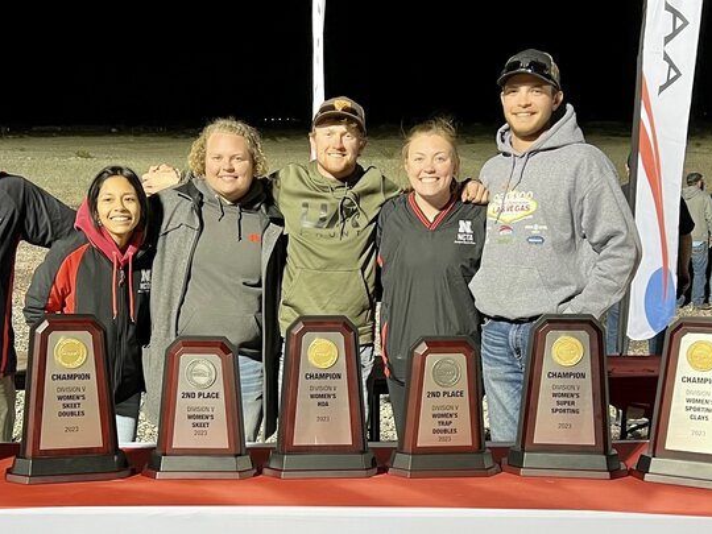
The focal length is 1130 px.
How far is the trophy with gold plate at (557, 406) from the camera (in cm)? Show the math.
Endpoints: (565, 314), (565, 477)
Physical size ≈ 35.2 cm
Size in pixels = 477 − 314 = 163 px
Depth = focal length × physical size / size in pixels = 1130 × 35.2 / 163 = 244.0 cm
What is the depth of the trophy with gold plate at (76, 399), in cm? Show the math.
Endpoints: (68, 314), (68, 481)
Physical size ≈ 35.7 cm
Size in pixels = 481 − 314 = 167 px
Depth = focal length × physical size / size in pixels = 1130 × 35.7 / 167 = 241.6 cm
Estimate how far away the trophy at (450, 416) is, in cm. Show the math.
Endpoints: (442, 337), (442, 477)
Physical size ≈ 30.4 cm
Size in pixels = 477 − 337 = 140 px
Depth = focal length × physical size / size in pixels = 1130 × 30.4 / 140 = 245.4 cm
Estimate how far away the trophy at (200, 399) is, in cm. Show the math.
Endpoints: (200, 336), (200, 479)
Physical size ≈ 30.7 cm
Size in pixels = 479 − 336 = 143 px
Depth = focal length × physical size / size in pixels = 1130 × 30.7 / 143 = 242.6 cm
